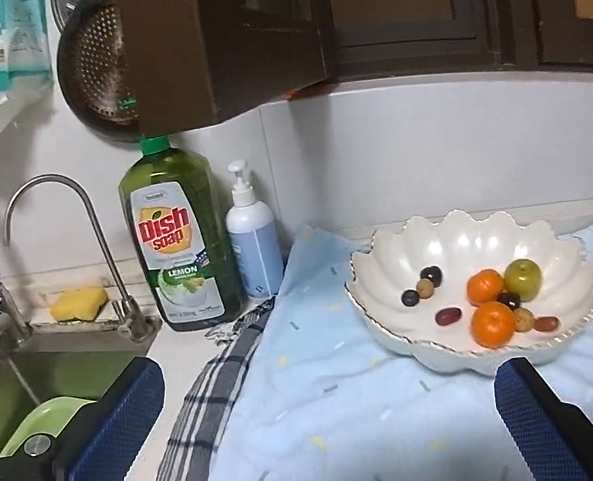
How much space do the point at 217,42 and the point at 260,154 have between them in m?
0.300

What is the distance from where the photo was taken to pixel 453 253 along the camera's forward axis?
502mm

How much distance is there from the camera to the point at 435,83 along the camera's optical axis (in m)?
0.458

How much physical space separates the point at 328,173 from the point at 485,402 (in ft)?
1.109

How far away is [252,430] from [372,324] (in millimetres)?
146

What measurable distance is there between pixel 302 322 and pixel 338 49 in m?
0.416

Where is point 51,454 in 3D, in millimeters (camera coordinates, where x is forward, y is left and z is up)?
(66, 54, -46)

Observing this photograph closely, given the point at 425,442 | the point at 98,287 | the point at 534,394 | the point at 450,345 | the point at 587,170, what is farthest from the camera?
the point at 98,287

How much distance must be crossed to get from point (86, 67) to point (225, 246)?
29.5 cm

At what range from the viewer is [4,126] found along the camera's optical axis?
0.461m

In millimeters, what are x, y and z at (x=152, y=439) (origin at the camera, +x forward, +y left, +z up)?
(341, 144, -192)

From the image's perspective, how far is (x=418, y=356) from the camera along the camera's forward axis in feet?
1.084

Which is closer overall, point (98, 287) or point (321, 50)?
point (321, 50)

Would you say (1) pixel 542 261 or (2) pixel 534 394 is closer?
(2) pixel 534 394

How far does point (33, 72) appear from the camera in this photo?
44.3cm

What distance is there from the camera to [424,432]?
299 millimetres

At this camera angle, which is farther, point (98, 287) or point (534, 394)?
point (98, 287)

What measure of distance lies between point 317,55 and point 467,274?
0.326m

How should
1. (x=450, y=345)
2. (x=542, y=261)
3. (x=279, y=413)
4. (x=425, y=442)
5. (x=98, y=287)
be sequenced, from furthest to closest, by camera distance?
(x=98, y=287), (x=542, y=261), (x=450, y=345), (x=279, y=413), (x=425, y=442)

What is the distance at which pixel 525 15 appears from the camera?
45.5 cm

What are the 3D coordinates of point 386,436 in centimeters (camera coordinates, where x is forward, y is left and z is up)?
(30.4, -7.3, -16.5)

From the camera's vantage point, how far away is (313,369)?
1.299ft

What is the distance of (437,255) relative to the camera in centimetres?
50.5
